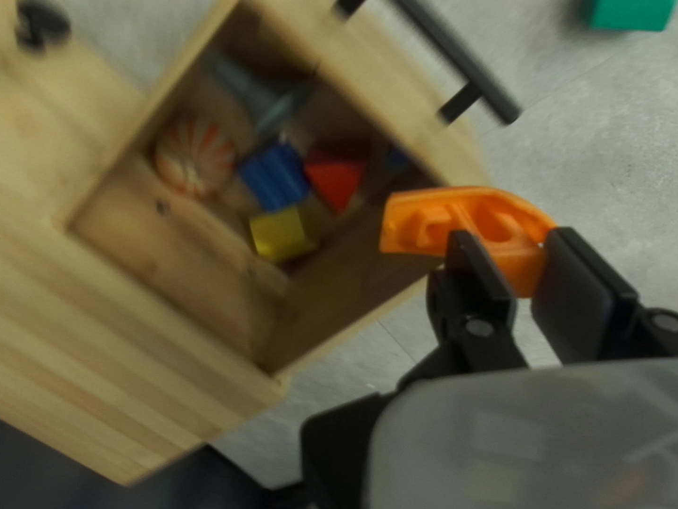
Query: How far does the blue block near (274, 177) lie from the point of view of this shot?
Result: 34.0 cm.
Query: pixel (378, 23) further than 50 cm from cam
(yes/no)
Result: No.
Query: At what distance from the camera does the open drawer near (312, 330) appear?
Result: 30.7 cm.
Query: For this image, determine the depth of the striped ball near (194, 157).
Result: 34.4 cm.
